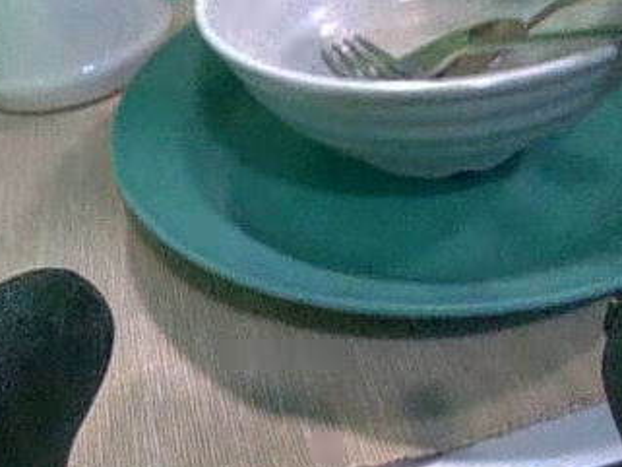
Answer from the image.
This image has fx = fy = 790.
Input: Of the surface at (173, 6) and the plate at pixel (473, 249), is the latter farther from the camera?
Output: No
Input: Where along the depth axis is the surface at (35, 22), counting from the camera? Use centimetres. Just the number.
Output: 32.7
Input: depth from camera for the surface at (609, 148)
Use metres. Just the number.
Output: 0.270
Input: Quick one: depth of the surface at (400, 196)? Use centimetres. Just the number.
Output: 26.9
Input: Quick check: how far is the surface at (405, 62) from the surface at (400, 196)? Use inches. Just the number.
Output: 2.4
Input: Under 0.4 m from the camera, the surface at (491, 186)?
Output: Yes
